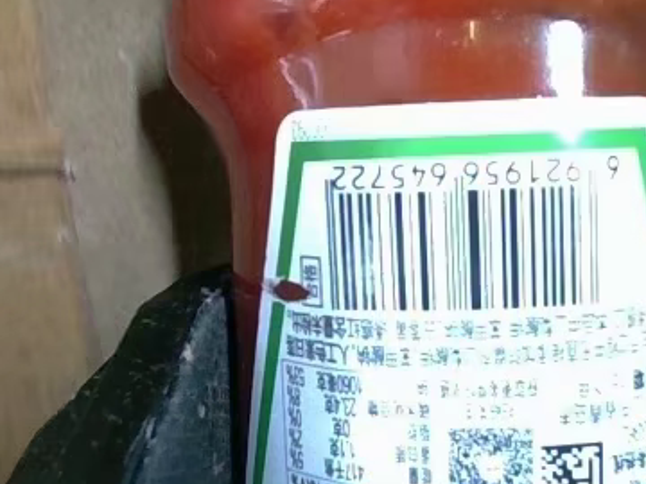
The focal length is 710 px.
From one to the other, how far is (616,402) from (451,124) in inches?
1.19

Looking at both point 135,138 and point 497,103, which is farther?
point 135,138

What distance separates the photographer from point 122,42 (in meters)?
0.11

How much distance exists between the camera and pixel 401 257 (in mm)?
65

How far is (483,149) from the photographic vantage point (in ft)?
0.20

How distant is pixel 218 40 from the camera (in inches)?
2.84

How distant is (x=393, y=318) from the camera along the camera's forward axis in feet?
0.22

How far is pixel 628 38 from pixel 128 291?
0.255 feet

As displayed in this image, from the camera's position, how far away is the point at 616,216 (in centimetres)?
6.3

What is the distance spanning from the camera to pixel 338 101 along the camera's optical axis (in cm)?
6.6

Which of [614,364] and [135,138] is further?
[135,138]

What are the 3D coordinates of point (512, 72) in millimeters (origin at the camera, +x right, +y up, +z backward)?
(17, 15, -63)

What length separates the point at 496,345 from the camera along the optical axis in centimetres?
6.4

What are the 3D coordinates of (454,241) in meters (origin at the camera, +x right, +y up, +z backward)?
(0.012, 0.000, -0.064)

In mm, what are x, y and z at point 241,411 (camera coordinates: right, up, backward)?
(-9, -18, -79)

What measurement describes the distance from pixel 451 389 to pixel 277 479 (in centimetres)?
2.1

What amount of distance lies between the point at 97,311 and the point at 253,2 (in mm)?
55

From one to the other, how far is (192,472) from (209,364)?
0.01 meters

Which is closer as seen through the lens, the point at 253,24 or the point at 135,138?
the point at 253,24

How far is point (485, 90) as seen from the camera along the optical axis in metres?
0.06
